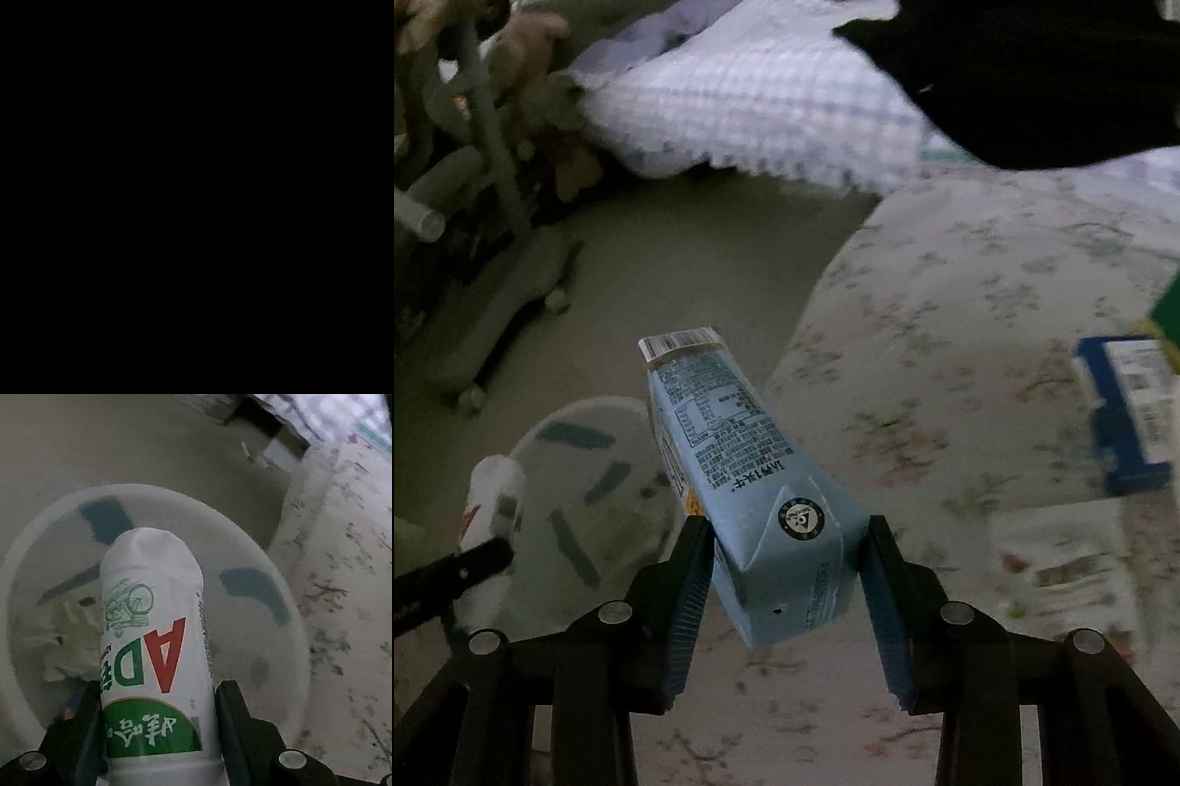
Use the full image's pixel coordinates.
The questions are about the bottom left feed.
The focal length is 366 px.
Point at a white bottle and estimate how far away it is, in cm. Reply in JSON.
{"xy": [152, 673], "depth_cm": 9.9}
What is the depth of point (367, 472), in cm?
33.8
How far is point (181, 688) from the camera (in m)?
0.10
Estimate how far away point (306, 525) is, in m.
0.32
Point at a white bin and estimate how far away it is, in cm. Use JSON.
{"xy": [271, 578], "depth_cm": 22.1}
